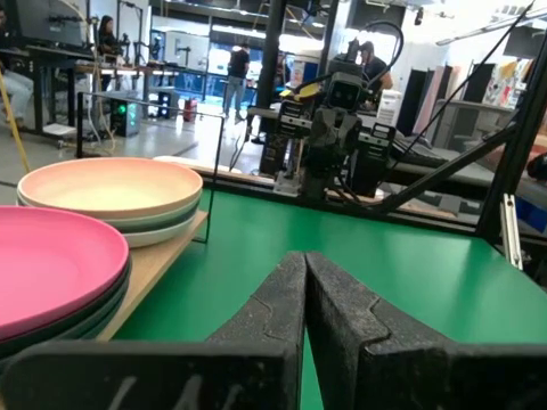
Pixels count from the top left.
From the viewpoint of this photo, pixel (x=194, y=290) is 16.7 inches away.
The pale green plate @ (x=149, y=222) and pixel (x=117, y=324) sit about 4.0 inches from each other.
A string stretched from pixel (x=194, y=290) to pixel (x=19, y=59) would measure 174.9 inches.
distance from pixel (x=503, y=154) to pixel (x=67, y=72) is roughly 177.9 inches
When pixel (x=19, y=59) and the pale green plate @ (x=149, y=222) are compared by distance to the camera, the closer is the pale green plate @ (x=149, y=222).
